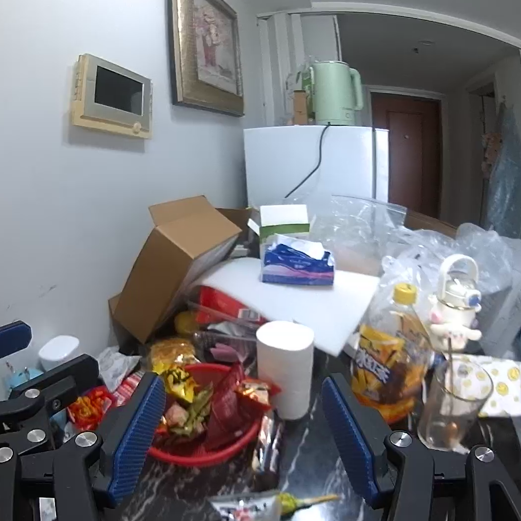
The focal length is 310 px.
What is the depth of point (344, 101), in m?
0.84
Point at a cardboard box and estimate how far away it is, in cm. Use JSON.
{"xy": [190, 237], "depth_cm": 51.6}
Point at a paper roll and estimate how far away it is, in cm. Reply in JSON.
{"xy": [284, 343], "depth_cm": 37.5}
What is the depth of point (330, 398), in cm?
10.7
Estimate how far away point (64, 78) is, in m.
0.37
